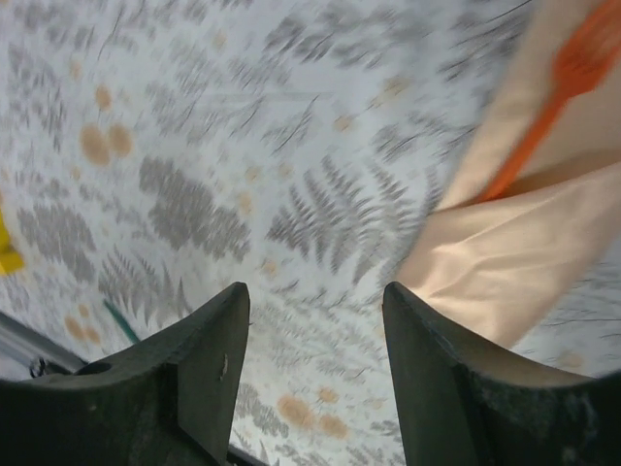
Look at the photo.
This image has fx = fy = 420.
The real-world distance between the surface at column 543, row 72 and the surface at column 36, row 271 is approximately 62 centimetres.
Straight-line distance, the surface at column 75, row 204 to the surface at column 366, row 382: 36 centimetres.
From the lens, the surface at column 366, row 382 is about 35 centimetres away.
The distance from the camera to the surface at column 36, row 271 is 57 centimetres.
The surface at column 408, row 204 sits 27 centimetres from the camera.
